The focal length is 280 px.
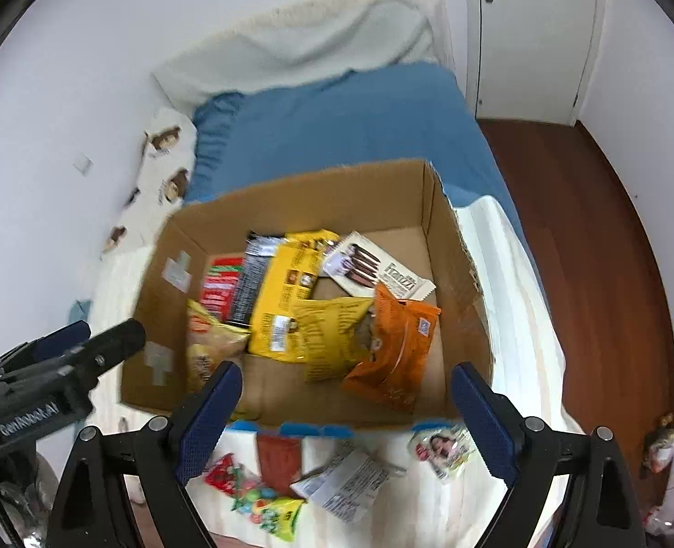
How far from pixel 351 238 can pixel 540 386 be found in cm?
26.6

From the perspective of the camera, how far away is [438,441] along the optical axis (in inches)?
8.53

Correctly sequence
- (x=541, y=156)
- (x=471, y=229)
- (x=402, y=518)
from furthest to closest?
1. (x=541, y=156)
2. (x=471, y=229)
3. (x=402, y=518)

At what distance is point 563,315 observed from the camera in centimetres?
88.7

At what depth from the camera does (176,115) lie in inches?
43.82

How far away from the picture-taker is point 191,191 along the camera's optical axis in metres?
1.030

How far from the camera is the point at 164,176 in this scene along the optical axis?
1029 millimetres

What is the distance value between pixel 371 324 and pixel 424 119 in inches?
35.95

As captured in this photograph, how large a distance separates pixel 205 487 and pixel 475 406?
1.215 ft

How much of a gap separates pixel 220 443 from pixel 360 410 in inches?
7.28

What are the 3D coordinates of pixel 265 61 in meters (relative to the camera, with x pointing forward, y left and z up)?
(1.086, 0.367, 1.074)

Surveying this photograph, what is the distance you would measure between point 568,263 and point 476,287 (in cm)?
123.0

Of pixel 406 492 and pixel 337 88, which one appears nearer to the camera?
pixel 406 492

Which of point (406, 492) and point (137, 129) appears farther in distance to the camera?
point (137, 129)

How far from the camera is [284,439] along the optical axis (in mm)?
256

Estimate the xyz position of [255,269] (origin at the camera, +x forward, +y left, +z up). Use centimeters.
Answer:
(32.7, 9.7, 0.6)

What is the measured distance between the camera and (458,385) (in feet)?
0.318

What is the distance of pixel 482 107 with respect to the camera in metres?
1.379

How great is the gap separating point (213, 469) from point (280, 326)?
210mm

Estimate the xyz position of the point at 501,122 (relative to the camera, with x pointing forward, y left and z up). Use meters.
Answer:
(1.413, -1.064, 1.003)

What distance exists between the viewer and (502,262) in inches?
11.13

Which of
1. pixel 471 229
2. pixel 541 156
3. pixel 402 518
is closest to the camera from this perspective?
pixel 402 518

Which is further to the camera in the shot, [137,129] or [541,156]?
[541,156]
